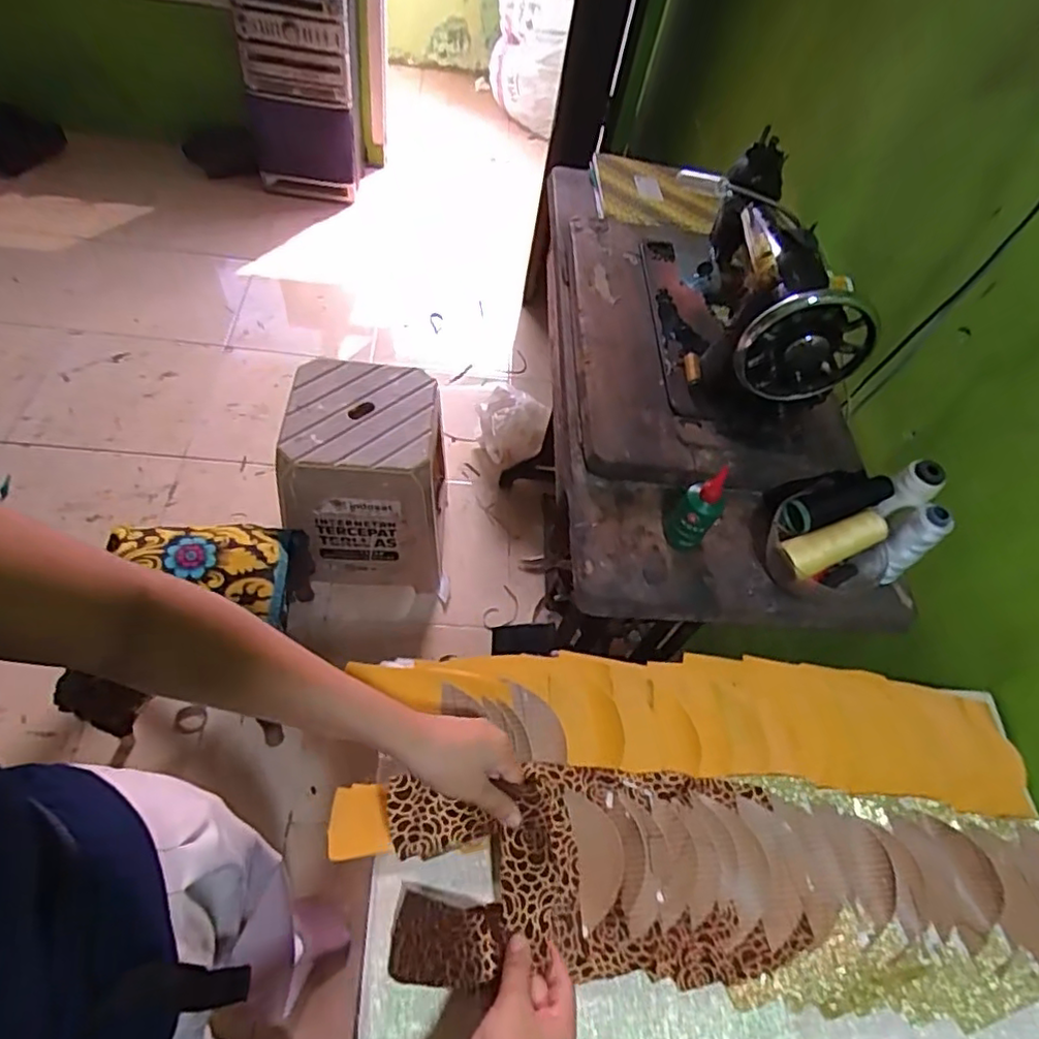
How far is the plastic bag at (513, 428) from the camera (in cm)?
160.0
